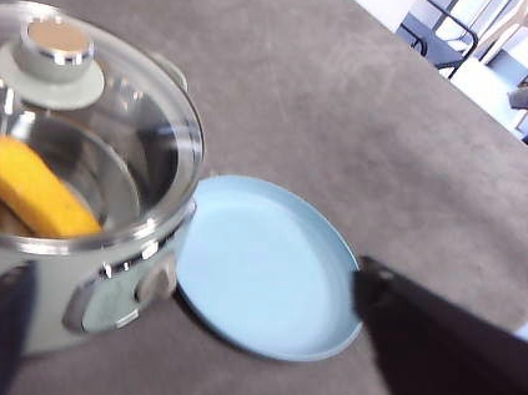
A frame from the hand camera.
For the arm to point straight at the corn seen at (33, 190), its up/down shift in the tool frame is 0.088 metres down.
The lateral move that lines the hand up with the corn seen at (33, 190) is 0.117 metres left.
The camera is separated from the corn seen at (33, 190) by 0.404 metres.
